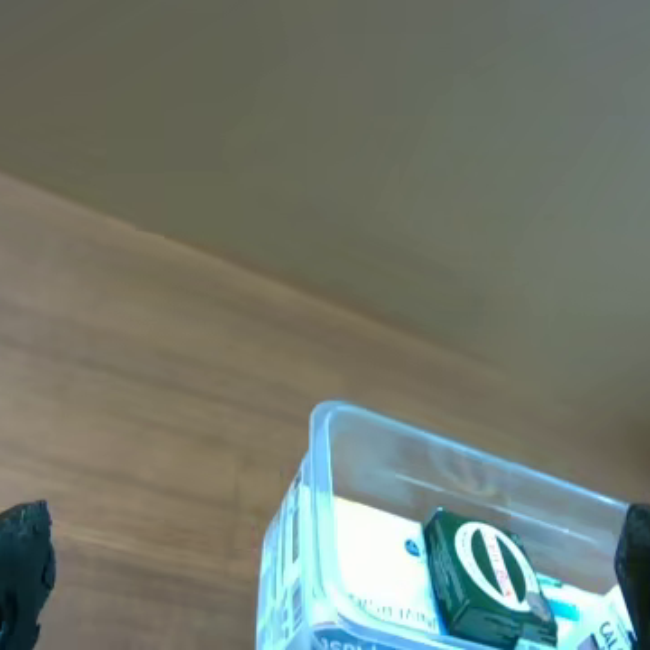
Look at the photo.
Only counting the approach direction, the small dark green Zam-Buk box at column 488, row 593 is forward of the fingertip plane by 0.146 metres.
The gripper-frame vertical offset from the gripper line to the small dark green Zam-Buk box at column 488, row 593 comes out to 0.192 metres down.
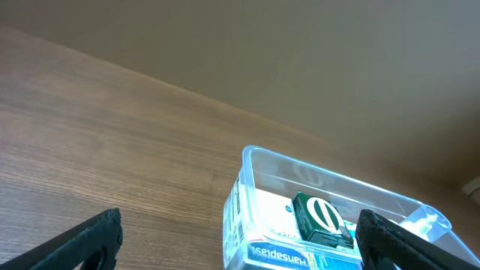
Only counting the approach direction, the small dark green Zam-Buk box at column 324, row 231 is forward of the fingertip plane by 0.139 metres.
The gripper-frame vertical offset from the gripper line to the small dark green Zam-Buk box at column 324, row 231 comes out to 0.159 metres down.
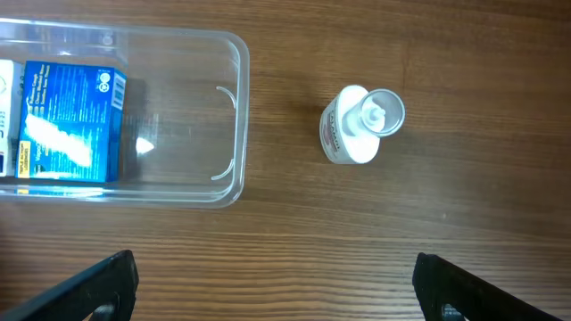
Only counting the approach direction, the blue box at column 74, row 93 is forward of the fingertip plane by 0.197 metres.
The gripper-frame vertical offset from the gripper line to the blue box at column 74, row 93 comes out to 0.016 metres up.
